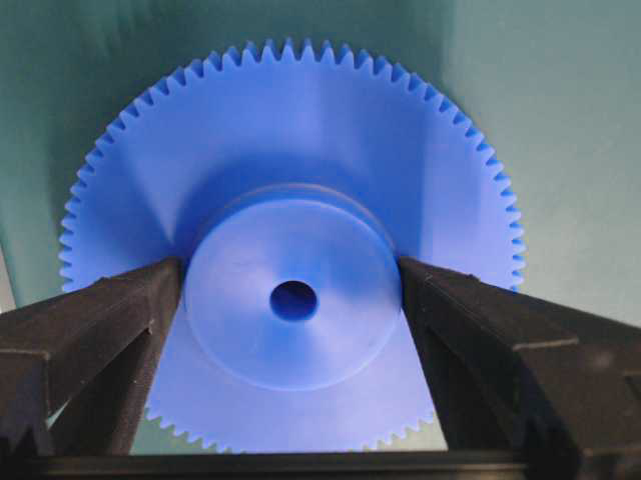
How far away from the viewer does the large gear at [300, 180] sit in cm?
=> ~16.1 centimetres.
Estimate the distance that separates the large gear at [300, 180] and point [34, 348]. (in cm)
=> ~8.1 centimetres.
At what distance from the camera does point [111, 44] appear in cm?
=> ~15.9 centimetres.
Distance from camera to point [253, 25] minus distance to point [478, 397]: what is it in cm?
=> ~2.8 centimetres.
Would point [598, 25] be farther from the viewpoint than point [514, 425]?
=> Yes.
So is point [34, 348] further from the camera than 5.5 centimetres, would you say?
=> Yes.
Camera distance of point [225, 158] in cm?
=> ~15.9 centimetres.
